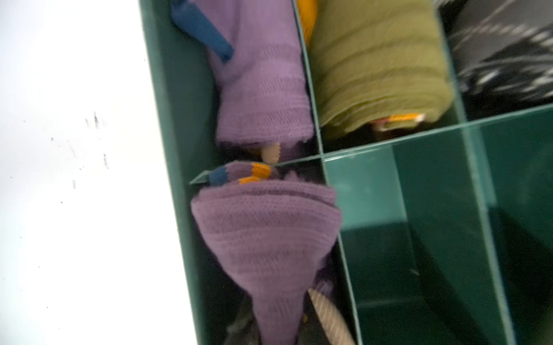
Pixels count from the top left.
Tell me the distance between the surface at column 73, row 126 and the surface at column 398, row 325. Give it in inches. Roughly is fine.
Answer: 12
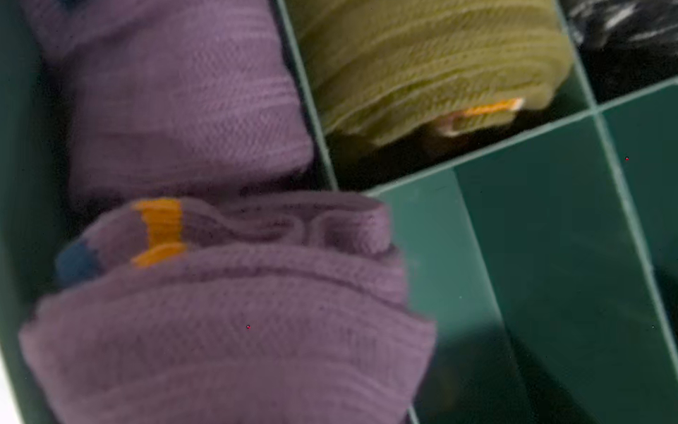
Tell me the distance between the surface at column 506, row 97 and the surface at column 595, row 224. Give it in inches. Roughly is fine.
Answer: 2
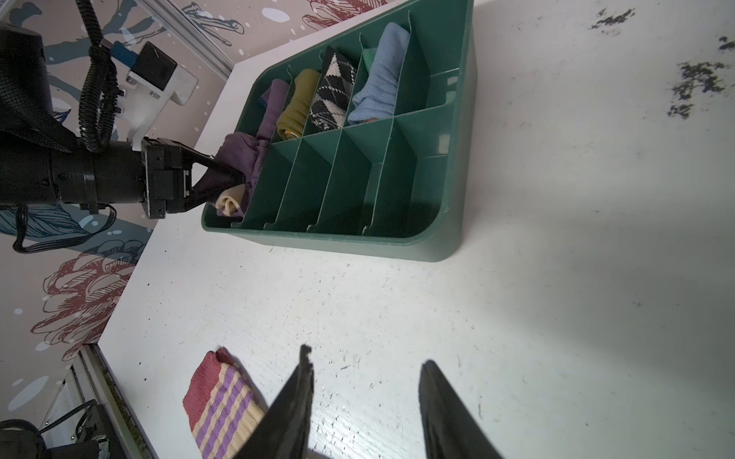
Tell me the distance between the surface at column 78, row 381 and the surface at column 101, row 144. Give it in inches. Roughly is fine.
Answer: 23
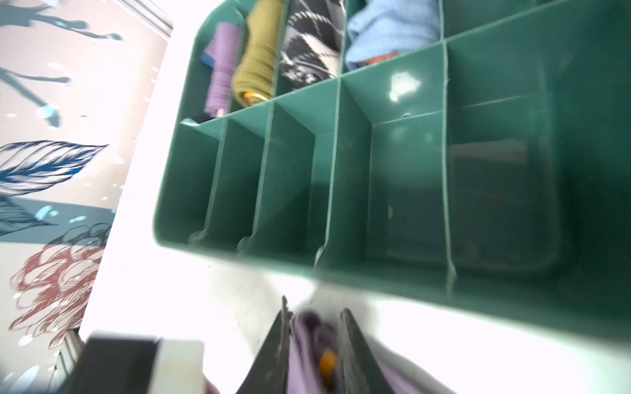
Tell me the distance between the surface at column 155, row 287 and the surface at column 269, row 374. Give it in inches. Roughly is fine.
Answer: 15
